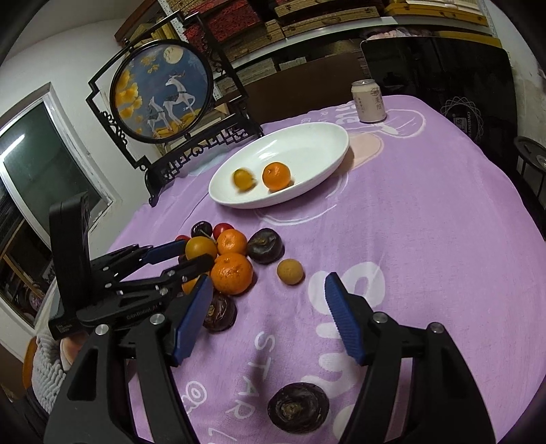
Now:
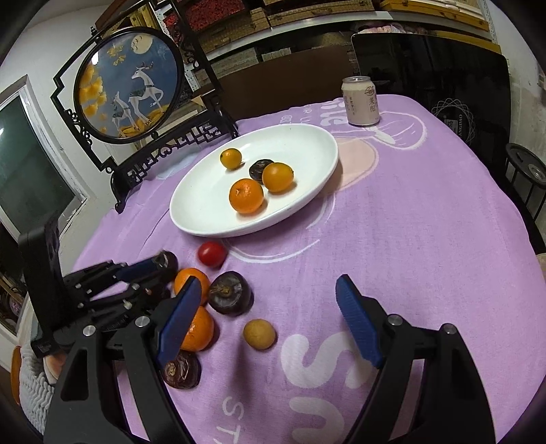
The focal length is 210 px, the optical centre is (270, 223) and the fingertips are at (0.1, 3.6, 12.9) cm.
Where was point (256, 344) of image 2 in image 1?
[287, 277]
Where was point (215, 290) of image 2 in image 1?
[253, 242]
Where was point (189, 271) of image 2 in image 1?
[229, 232]
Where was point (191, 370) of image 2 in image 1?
[228, 309]
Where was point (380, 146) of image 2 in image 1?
[385, 137]
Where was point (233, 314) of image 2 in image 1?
[267, 261]
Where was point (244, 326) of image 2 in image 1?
[277, 267]
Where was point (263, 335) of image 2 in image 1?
[293, 268]
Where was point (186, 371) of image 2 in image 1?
[224, 308]
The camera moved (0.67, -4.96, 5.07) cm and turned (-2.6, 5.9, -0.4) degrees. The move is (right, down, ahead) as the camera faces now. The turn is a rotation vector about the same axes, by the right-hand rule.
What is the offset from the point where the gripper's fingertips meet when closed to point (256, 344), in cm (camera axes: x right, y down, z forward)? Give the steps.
Same point in image 1: (287, 277)
Lens distortion: too large to triangulate
Depth ≈ 13.9 cm
Right of the camera ≈ -1.0 cm
Down from the camera ≈ 9.1 cm
From the fingertips = (right, down, depth) - fingertips = (-1.0, 9.1, 13.9) - (0.1, 3.6, 12.9) = (-1.1, 5.5, 1.0) cm
Is that point where the fingertips would close? no
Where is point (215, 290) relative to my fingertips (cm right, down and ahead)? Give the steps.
Same point in image 1: (253, 242)
Lens distortion: small
Without the rotation = (253, 242) rotated by (2.6, -5.9, 0.4) degrees = (231, 232)
Shift in y = 232 - 290 = -58 px
Pixels from centre = 232 - 223 = 9 px
Depth = (focal length · move down - pixels from centre · move ahead) / shift = (210 · (-4.96) - 9 · 5.07) / (-58) = (-1041.6 - 45.63) / (-58) = -1087.23 / (-58) = 18.7 cm
Right of the camera ≈ -5.2 cm
Down from the camera ≈ 6.4 cm
From the fingertips = (right, down, depth) - fingertips = (-5.2, 6.4, 18.7) - (0.1, 3.6, 12.9) = (-5.3, 2.8, 5.8) cm
Is that point where the fingertips would close? no
